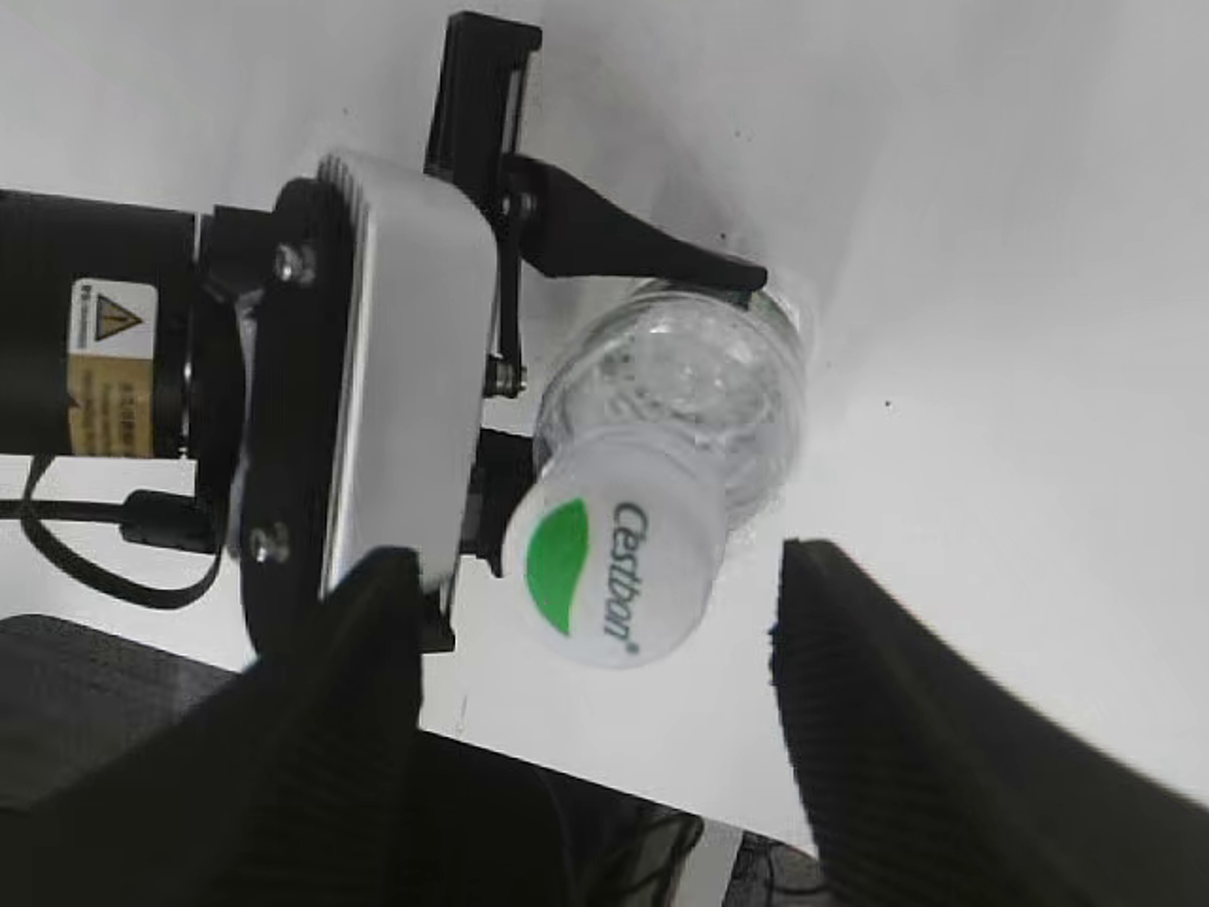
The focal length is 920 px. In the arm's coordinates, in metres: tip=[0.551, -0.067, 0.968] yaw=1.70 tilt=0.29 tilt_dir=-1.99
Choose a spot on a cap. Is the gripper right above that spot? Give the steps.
Cap: pixel (609, 567)
Spot straight below the gripper: (621, 570)
Gap right in the picture ~ -0.002 m
Gap up in the picture ~ 0.000 m
Picture right, in the arm's axes = (cos(yaw), sin(yaw)) = (cos(1.70), sin(1.70)) = (-0.129, 0.992)
Picture up, in the arm's axes = (-sin(yaw), cos(yaw)) = (-0.992, -0.129)
Move = gap right * picture right + gap up * picture up = -0.002 * (-0.129, 0.992) + 0.000 * (-0.992, -0.129) = (0.000, -0.002) m
Goal = tip + move = (0.551, -0.067) + (0.000, -0.002) = (0.551, -0.069) m
Distance to move = sqrt(0.000**2 + (-0.002)**2) = 0.002 m
Lined up (within 0.02 m)? 0.002 < 0.02, so yes
